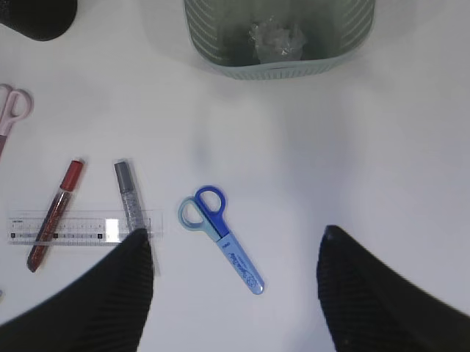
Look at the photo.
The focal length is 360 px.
Along the camera's viewing axis, the scissors located at column 213, row 225 is 15 in out.
Along where the gripper points, the separation between its tips and the pen holder located at column 41, row 20 is 12 in.
The planar move that aligns the end effector with the pen holder located at column 41, row 20 is 7 in left and 2 in up.
The lateral correction needed for the scissors located at column 213, row 225 is to the left.
